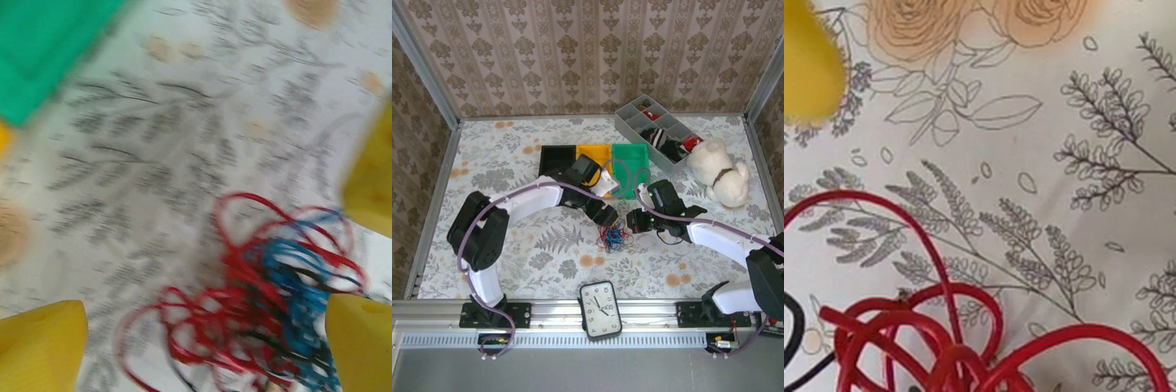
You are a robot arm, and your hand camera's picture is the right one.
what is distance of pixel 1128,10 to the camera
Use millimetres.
Roughly 177 millimetres
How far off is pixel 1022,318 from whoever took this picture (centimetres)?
Roughly 17.5 centimetres
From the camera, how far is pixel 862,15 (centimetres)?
Roughly 22.7 centimetres
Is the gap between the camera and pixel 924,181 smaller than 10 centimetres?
No
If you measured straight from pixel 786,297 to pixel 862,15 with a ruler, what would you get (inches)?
Roughly 3.4 inches
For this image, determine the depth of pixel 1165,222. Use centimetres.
Roughly 16.0 centimetres
